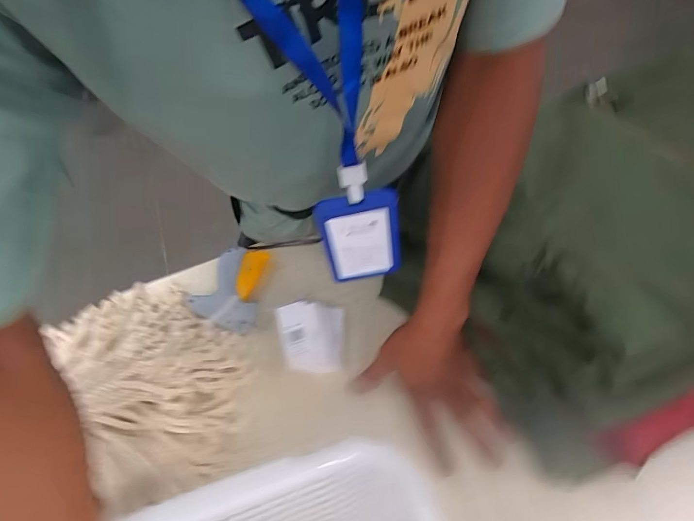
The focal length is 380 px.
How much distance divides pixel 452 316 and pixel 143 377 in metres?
0.339

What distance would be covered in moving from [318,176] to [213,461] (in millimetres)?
317

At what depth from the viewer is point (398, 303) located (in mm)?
486

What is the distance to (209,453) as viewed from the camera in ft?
1.329

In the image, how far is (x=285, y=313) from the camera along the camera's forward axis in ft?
1.521

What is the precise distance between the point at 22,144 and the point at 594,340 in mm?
398

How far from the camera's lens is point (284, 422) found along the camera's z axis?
0.437 meters

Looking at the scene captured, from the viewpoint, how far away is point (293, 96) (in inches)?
10.16

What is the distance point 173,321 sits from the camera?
0.490 metres

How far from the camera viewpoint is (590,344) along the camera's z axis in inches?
12.16

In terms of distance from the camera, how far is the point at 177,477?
38.5 centimetres

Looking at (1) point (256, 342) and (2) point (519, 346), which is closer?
(2) point (519, 346)

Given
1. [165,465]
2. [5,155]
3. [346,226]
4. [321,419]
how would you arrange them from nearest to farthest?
[5,155] → [346,226] → [165,465] → [321,419]

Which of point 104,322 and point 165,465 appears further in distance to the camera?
point 104,322

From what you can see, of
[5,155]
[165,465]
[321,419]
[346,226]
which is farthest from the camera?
[321,419]

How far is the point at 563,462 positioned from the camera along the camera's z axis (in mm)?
346

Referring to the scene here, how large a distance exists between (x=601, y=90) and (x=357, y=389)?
50.3 centimetres

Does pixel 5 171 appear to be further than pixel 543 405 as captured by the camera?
No

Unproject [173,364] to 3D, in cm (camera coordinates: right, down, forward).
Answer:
(-19.7, 11.8, 43.1)

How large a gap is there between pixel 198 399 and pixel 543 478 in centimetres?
36.4

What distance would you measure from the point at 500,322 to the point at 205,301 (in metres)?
0.362

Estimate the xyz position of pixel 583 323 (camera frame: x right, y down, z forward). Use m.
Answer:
(0.194, 0.052, 0.311)

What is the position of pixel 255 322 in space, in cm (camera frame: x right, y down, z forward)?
(-11.7, 7.9, 48.4)
